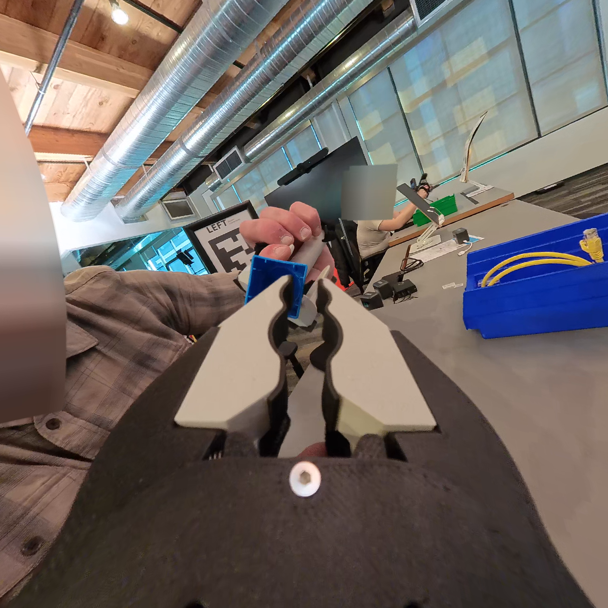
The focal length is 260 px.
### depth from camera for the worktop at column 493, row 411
roughly 0.32 metres

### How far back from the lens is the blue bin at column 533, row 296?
roughly 0.37 metres

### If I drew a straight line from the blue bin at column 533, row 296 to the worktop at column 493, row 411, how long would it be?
roughly 0.18 metres

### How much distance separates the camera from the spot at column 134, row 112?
roughly 2.80 metres

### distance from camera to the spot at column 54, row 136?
roughly 3.09 metres

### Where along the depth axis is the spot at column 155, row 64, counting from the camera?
roughly 2.95 metres

